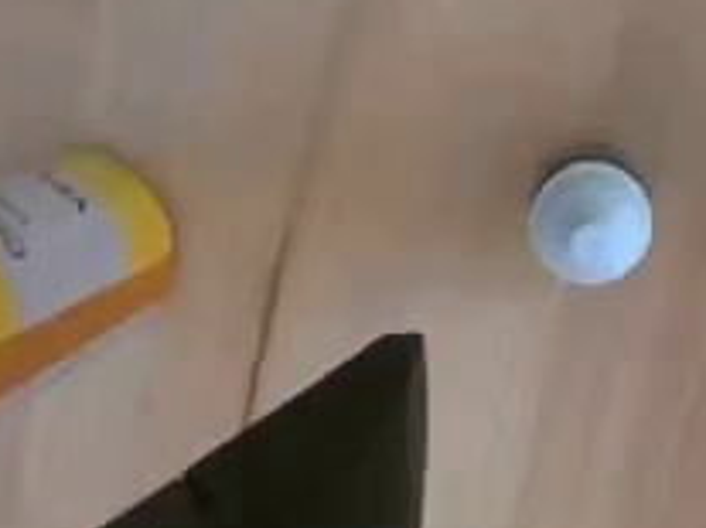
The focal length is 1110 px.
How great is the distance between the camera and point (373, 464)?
3.30 inches

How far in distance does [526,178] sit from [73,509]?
104mm

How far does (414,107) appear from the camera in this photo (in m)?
0.191

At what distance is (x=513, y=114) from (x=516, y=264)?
2.6cm

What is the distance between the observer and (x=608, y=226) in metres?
0.147

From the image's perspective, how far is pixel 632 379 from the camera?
19.2 cm

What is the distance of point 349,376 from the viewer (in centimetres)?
9.6

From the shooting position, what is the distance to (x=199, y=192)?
20.2 centimetres

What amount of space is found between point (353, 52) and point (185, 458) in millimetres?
80

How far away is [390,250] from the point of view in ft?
0.646

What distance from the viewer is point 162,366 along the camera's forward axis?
0.210 meters

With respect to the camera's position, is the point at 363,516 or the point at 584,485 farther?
the point at 584,485

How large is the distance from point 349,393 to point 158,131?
0.120 meters

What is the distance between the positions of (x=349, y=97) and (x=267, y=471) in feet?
0.404

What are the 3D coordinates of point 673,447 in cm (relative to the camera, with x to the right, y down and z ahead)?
(5.7, 3.3, 19.3)

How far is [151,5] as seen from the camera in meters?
0.197

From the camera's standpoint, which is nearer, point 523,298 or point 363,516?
point 363,516

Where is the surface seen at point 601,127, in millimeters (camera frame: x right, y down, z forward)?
(43, -23, 185)

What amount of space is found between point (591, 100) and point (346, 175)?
4.5cm

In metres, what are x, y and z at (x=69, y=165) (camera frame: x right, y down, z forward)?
(-0.045, -0.017, 0.194)

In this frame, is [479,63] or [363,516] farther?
[479,63]
